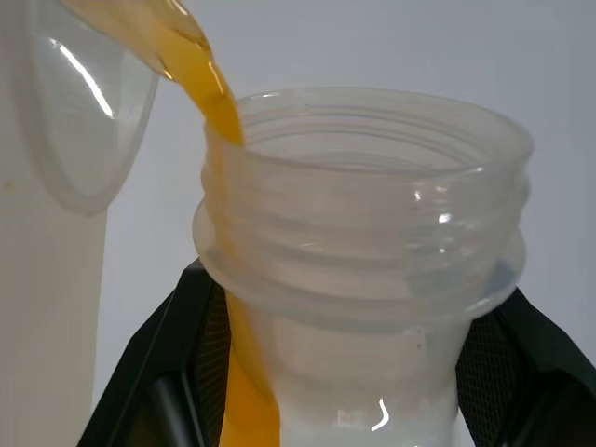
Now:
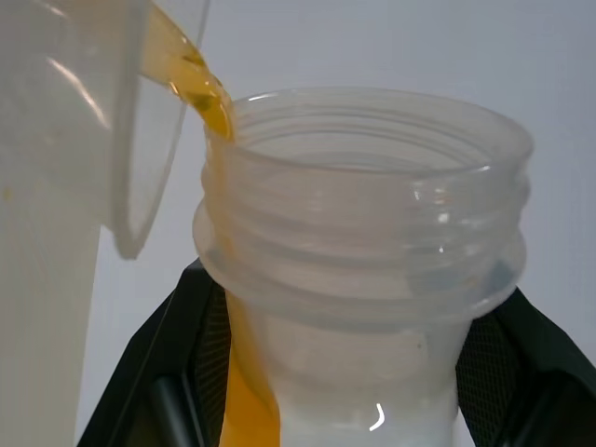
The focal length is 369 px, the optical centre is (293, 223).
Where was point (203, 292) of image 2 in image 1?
on the gripper
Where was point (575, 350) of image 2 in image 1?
on the gripper
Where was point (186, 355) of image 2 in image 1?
on the gripper
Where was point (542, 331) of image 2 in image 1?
on the gripper
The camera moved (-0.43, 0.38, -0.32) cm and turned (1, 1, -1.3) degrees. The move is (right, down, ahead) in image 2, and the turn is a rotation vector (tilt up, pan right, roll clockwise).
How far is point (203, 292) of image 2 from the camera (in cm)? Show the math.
In image 1: it moves with the camera, so can't triangulate
Depth: about 6.9 cm
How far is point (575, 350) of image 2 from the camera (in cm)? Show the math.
In image 1: it moves with the camera, so can't triangulate
Depth: about 6.4 cm
